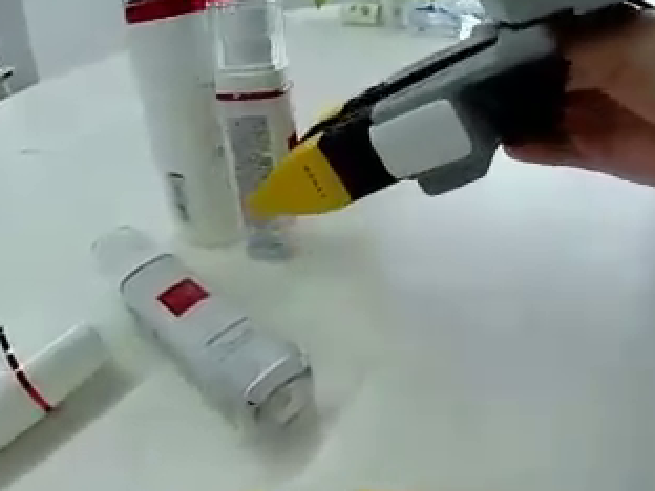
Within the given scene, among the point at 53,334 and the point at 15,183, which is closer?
the point at 53,334

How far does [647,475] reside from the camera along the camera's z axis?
0.109 metres

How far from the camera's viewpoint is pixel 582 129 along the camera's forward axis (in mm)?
147

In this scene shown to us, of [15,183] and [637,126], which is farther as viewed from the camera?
[15,183]

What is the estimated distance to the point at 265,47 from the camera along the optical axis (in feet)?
0.514

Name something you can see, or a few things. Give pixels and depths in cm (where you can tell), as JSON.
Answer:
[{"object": "clear cap", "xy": [248, 36]}, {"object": "small bottle", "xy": [208, 326], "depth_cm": 13.8}, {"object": "white round table", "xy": [536, 372], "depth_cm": 15.2}, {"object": "red band", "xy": [173, 5]}]

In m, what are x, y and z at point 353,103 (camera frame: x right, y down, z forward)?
(0.012, -0.065, 0.197)

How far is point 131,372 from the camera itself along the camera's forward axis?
15.8cm

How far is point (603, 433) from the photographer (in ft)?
0.415

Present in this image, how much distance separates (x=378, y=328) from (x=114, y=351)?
111mm

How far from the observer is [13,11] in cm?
178.3

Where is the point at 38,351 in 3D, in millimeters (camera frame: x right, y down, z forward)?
(-103, 36, 131)

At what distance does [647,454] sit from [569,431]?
35mm

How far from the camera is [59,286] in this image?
0.674 ft

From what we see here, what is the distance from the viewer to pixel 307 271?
0.677 ft

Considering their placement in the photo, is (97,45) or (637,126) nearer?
(637,126)

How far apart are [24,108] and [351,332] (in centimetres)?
76.6

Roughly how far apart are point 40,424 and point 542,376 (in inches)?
7.69
